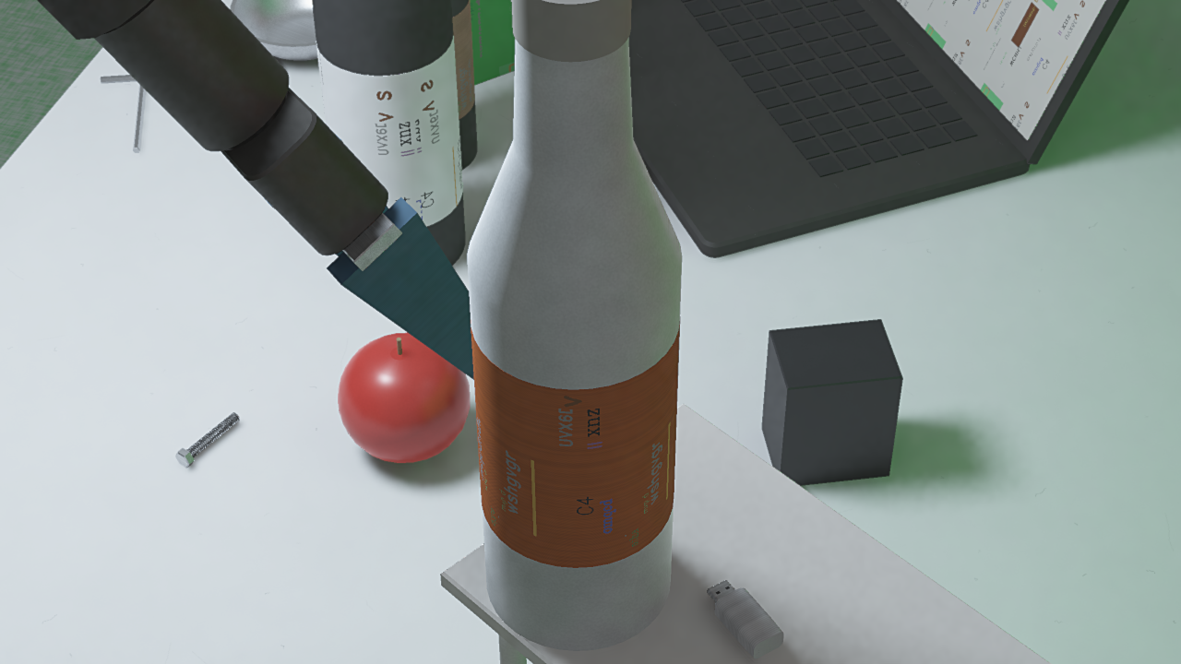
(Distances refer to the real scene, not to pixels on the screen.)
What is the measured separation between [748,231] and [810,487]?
0.199 m

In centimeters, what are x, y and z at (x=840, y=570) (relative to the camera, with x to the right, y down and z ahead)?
(8.1, 7.8, 65.9)

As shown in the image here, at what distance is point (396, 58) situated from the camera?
108.8 centimetres

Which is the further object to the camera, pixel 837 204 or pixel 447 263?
pixel 837 204

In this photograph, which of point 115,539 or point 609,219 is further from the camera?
point 115,539

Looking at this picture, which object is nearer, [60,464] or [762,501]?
[762,501]

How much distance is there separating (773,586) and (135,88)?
0.814m

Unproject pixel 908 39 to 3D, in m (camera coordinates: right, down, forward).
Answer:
(0.214, -0.197, 1.359)

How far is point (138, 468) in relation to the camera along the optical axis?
1086 millimetres

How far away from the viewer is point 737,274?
3.940 feet

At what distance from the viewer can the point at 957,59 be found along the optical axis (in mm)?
1322

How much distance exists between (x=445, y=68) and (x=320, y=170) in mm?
395

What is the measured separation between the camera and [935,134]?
1280 mm

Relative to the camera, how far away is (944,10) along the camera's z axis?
133.4cm

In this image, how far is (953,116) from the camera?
129.3 centimetres

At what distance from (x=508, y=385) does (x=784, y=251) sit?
26.35 inches

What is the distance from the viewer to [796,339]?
1.050 meters
